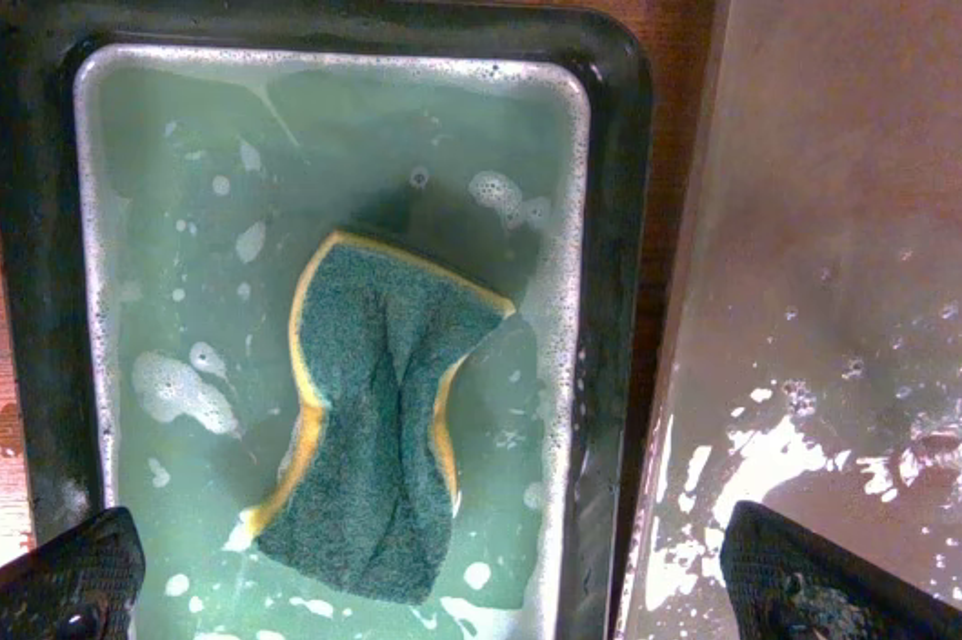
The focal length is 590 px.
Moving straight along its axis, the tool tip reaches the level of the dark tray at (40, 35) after one hundred sixteen millimetres.
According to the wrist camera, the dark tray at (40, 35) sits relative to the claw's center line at seventy-four millimetres up.
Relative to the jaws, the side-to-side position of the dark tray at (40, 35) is one hundred fourteen millimetres to the left.
